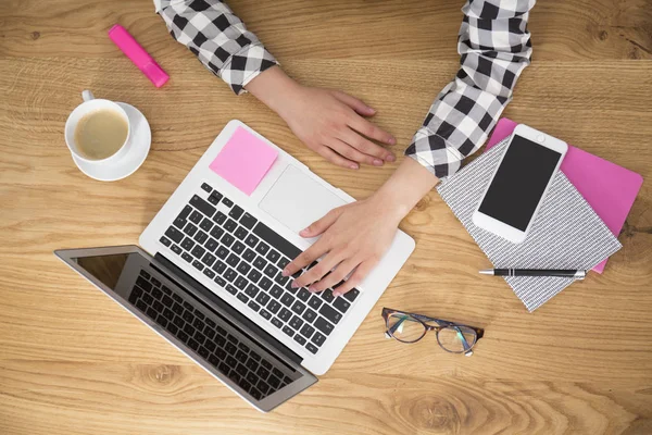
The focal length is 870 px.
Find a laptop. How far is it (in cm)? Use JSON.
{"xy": [240, 277], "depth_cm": 122.7}
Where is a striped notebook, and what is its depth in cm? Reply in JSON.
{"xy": [546, 237], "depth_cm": 120.4}
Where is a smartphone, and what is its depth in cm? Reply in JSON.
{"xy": [519, 184], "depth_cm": 119.5}
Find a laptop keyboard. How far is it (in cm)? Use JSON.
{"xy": [253, 268], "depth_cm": 122.8}
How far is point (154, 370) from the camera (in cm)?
125.3
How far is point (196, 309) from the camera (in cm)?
120.6
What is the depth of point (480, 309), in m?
1.22
